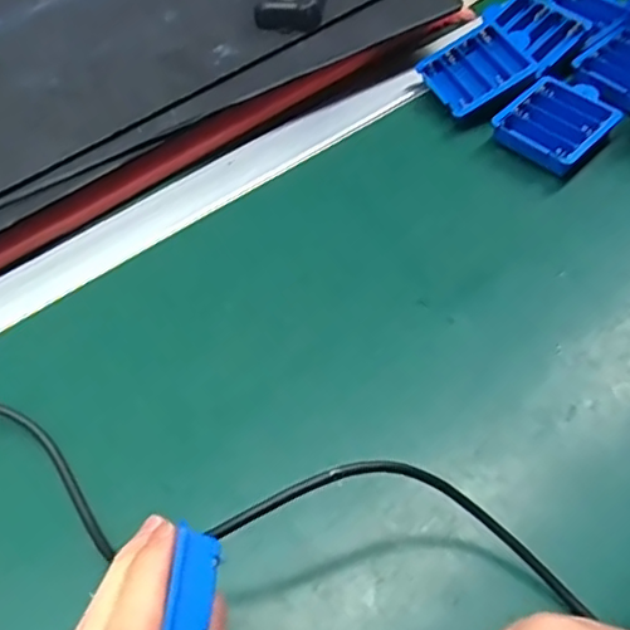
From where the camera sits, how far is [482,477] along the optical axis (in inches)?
15.37

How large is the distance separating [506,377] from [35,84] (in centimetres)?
37.5

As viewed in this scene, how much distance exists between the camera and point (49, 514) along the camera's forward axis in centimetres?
38.9

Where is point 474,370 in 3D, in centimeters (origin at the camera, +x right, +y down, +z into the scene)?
(8.9, 3.0, 42.6)

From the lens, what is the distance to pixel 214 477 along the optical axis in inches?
15.54

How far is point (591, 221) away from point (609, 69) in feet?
0.434

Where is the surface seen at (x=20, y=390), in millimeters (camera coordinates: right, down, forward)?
(-166, 42, 428)

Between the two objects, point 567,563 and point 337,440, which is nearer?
point 567,563

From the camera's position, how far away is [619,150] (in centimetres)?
50.6

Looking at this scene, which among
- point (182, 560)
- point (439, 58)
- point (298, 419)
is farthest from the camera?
point (439, 58)

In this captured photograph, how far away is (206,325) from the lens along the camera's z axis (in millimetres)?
461

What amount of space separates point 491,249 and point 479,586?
201 millimetres

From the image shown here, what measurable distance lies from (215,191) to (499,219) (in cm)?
19.4

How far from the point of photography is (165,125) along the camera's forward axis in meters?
0.499

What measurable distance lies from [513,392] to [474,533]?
80mm

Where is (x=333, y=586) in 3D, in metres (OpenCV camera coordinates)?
(0.009, 0.126, 0.367)

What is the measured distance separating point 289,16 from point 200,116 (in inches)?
4.07

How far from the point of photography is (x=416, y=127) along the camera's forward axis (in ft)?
1.739

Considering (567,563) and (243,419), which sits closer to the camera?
(567,563)

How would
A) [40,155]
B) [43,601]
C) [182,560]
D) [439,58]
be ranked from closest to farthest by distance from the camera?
[182,560] < [43,601] < [40,155] < [439,58]

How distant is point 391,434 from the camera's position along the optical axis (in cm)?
40.5

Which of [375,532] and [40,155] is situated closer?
[375,532]

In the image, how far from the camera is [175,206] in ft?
1.685
